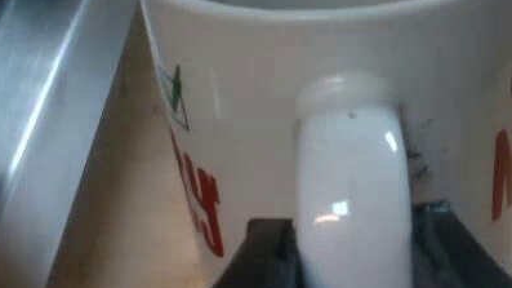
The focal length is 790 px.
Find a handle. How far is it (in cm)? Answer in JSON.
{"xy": [352, 168], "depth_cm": 10.8}
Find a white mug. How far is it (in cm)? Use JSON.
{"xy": [343, 22], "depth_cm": 12.5}
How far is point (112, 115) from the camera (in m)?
0.268
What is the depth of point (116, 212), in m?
0.236
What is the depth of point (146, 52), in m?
0.294
